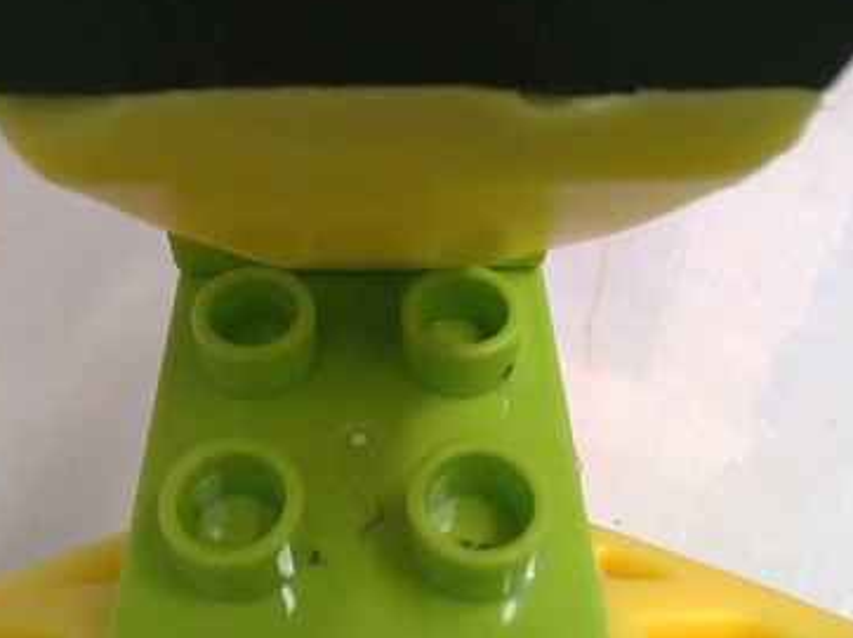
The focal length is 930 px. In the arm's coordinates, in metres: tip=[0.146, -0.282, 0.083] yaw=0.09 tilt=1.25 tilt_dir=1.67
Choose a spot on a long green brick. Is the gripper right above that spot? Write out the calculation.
Long green brick: at (352, 446)
Going straight down, the gripper lands at: (363, 573)
Offset right in the picture ~ 0.001 m
Offset up in the picture ~ -0.006 m (measured in the arm's xy plane; from this camera angle, the point appears above the landing spot)
Picture right, in the arm's axes = (cos(yaw), sin(yaw)) = (cos(0.09), sin(0.09)) = (0.996, 0.090)
Picture up, in the arm's axes = (-sin(yaw), cos(yaw)) = (-0.090, 0.996)
Move = offset right * picture right + offset up * picture up = 0.001 * (0.996, 0.090) + (-0.006) * (-0.090, 0.996) = (0.002, -0.006) m
New position = tip + move = (0.146, -0.282) + (0.002, -0.006) = (0.148, -0.288) m
Length of the move = sqrt(0.002**2 + (-0.006)**2) = 0.006 m
Lined up (within 0.02 m)? 0.006 < 0.02, so yes
